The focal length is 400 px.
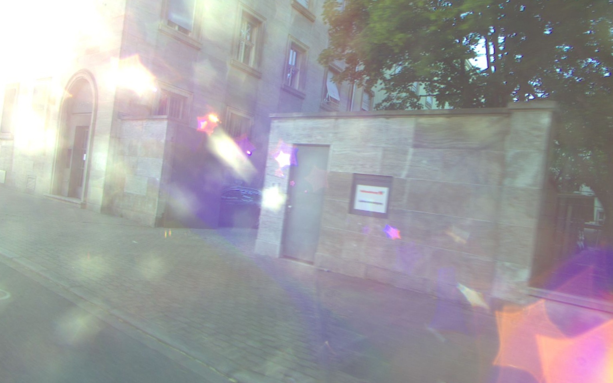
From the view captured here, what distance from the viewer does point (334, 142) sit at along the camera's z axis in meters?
8.16

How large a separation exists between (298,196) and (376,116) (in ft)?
7.89

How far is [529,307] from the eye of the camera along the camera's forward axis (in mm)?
5555

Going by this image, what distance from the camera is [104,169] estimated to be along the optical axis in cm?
1296

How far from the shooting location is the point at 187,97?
15055mm

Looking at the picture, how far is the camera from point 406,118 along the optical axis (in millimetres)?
7269

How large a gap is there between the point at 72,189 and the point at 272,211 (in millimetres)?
9878

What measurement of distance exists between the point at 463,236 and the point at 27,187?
17.4 meters

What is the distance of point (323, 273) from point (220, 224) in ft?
27.7

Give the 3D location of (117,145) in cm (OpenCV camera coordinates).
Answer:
(-615, -143, 1314)

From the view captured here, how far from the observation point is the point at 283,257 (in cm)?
881

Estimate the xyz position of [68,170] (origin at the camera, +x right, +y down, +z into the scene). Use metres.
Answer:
(-8.83, -0.73, 15.00)

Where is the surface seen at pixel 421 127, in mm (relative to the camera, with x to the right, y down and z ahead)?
(2063, -1103, 7046)

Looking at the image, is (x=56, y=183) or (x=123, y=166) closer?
(x=123, y=166)

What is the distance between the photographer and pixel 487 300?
6.09 m

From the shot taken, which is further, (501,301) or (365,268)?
(365,268)

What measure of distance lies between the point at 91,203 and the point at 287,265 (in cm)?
853

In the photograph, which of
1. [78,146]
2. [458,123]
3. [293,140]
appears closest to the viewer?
[458,123]

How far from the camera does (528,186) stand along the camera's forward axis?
5729 millimetres

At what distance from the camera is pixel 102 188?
12.9 metres

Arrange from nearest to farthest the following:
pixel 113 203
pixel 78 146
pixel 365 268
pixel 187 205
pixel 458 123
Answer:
1. pixel 458 123
2. pixel 365 268
3. pixel 187 205
4. pixel 113 203
5. pixel 78 146

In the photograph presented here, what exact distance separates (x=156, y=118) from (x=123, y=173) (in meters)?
2.31
